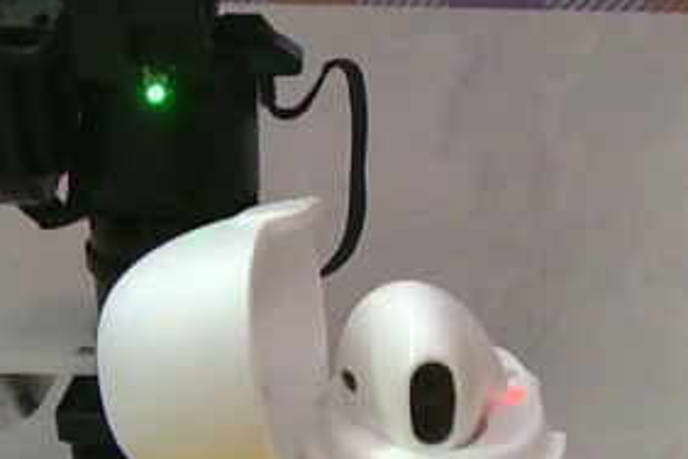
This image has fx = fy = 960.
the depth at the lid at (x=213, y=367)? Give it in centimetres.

Approx. 6.7 centimetres.

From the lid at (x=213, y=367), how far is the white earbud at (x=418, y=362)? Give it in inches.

Approx. 0.6 inches.

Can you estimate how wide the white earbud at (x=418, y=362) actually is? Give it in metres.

Approx. 0.012 metres.

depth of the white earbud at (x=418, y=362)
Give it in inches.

Approx. 2.7 inches.

